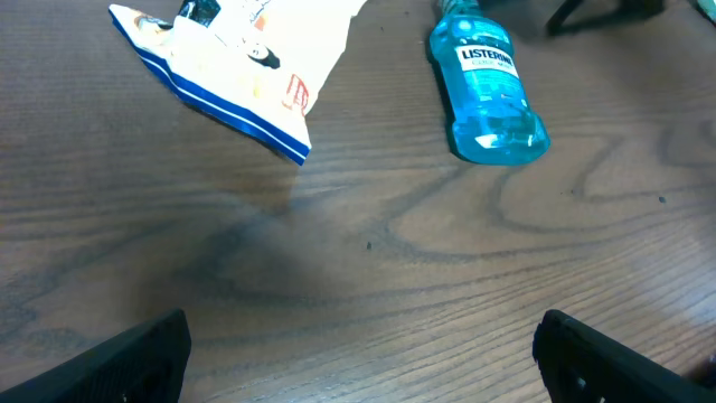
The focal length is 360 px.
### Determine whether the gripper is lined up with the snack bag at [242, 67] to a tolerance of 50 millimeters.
No.

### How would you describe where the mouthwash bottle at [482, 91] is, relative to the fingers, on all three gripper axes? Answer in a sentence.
The three-part move needed to put the fingertips on the mouthwash bottle at [482, 91] is 91 millimeters to the right, 28 millimeters up and 210 millimeters forward.

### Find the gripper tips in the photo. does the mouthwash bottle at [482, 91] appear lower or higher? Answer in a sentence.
The mouthwash bottle at [482, 91] is higher in the photo.

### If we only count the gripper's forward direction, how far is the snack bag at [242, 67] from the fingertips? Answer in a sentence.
The approach depth from the fingertips to the snack bag at [242, 67] is about 146 millimeters.

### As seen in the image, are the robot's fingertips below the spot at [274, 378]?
No.

